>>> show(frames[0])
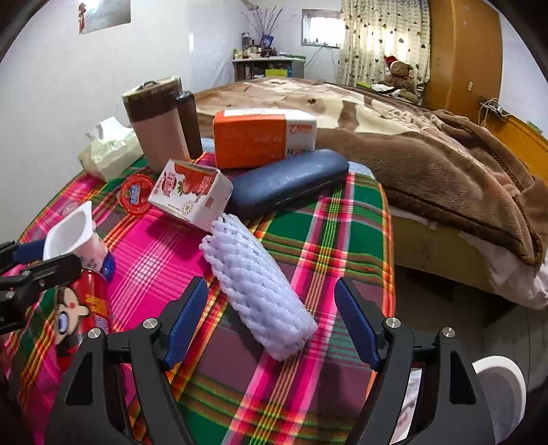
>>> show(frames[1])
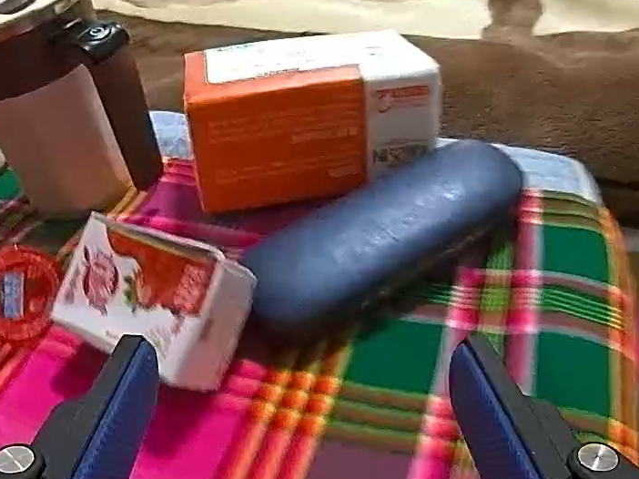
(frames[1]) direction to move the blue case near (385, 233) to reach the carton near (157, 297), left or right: left
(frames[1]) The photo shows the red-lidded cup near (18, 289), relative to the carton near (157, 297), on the left.
